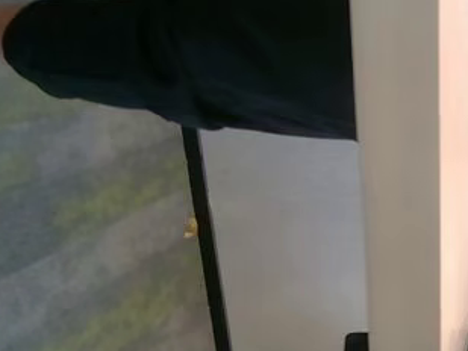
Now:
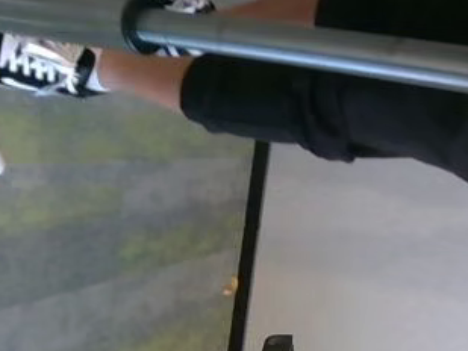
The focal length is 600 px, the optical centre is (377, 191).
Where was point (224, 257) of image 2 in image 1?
[175, 200]
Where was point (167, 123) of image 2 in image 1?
hidden
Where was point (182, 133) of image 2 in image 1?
hidden
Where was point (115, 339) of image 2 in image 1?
[80, 310]
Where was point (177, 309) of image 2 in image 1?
[139, 263]
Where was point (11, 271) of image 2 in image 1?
out of view
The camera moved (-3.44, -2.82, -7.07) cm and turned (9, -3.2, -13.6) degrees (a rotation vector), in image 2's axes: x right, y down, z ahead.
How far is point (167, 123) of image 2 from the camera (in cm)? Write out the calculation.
In image 1: hidden, so can't triangulate
Depth ≈ 115.1 cm
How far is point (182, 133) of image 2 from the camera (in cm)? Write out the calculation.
In image 1: hidden, so can't triangulate
Depth ≈ 119.9 cm
